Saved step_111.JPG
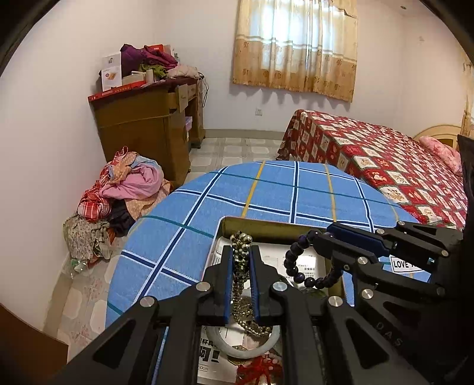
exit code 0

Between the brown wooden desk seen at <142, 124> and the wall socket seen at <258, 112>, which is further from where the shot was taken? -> The wall socket.
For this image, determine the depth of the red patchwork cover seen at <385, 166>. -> About 50.0 centimeters.
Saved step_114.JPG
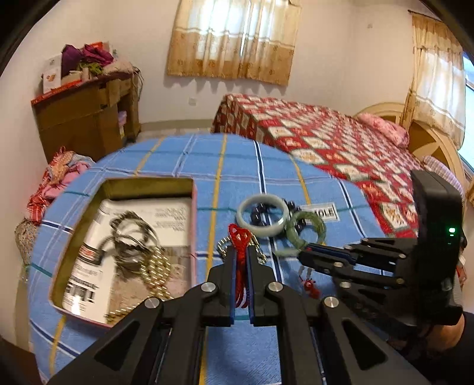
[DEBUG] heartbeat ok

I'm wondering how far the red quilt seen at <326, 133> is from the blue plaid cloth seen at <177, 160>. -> About 66.3 centimeters.
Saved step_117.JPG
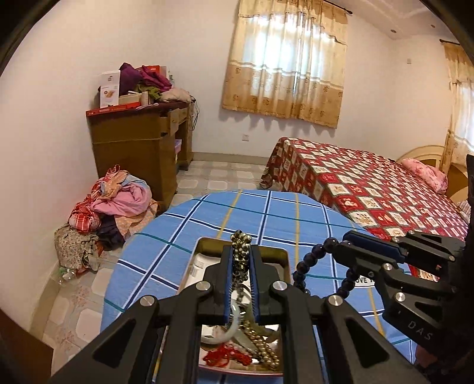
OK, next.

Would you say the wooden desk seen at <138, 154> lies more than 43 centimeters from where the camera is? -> Yep.
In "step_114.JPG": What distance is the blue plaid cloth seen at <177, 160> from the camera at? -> About 34.5 centimeters.
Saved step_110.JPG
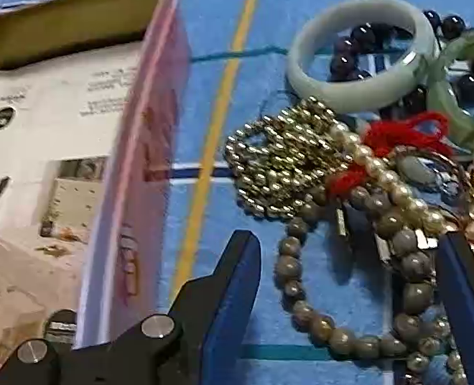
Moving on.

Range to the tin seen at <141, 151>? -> About 16.4 centimeters.
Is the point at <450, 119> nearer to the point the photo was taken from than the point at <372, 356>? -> Nope.
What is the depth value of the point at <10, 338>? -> About 15.9 centimeters.
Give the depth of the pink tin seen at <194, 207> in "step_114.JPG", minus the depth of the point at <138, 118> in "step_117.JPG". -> -70.6 centimeters.
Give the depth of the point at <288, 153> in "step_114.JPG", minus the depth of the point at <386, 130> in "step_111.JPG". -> -60.8 centimeters.
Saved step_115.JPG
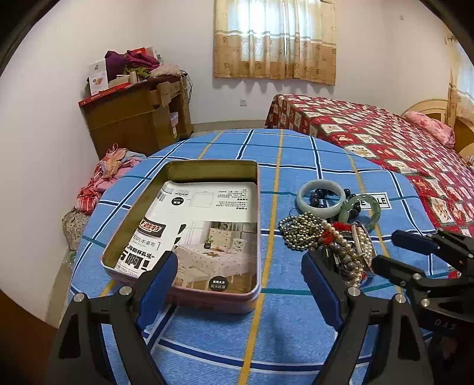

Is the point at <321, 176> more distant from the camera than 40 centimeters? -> Nope.
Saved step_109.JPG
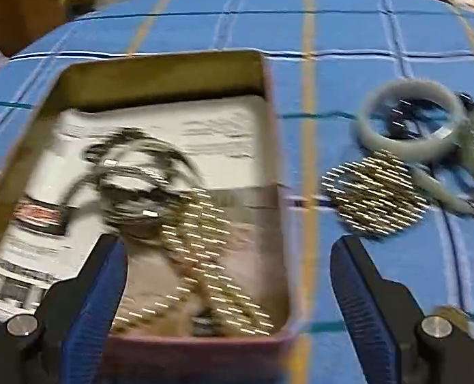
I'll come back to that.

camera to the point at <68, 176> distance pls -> About 25.5 centimeters.
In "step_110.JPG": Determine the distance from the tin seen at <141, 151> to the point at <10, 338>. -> About 9.7 centimeters.
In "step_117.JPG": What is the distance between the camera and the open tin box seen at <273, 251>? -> About 29.0 centimeters.
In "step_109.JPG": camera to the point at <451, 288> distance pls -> About 19.0 centimeters.
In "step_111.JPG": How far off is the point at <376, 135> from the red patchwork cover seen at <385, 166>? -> About 63.3 centimeters.
